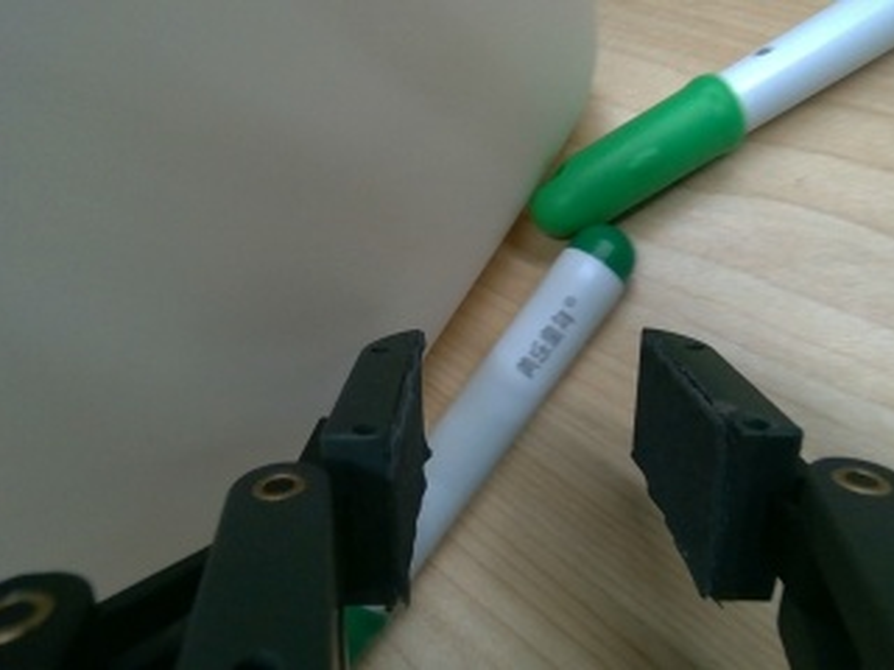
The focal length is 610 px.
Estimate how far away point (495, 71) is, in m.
0.102
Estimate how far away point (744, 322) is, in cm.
12.5
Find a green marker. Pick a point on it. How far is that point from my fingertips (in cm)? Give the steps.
Where the fingertips would meet: pixel (527, 370), depth ≈ 11.2 cm
Green marker: pixel (518, 378), depth ≈ 12.2 cm
Forward = object depth - fingertip depth = 12.2 - 11.2 = 1.0 cm
Right of the fingertips ≈ -0.1 cm
Down from the fingertips ≈ 0.2 cm
Total distance = √(forward² + right² + down²) = √(1.0² + (-0.1)² + 0.2²) = 1.0 cm
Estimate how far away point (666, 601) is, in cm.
11.2
